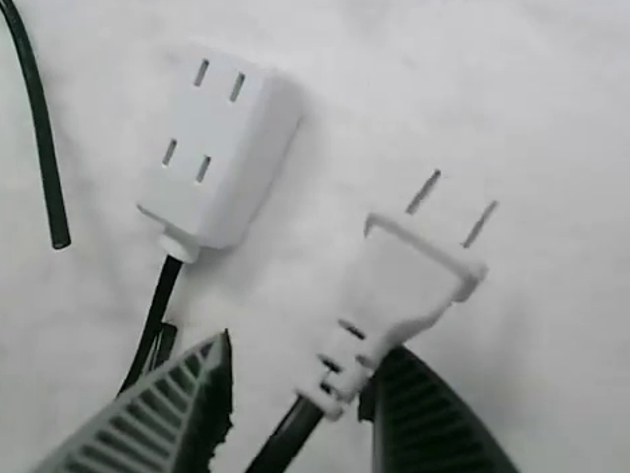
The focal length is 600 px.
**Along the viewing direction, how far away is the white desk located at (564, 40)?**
14.0 cm

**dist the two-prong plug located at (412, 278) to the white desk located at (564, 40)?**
7.1 cm

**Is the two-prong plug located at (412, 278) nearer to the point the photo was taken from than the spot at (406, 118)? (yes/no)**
Yes

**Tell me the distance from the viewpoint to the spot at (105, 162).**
18.8 cm

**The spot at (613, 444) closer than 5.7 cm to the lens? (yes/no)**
No

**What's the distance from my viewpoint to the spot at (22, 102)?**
20.6 cm

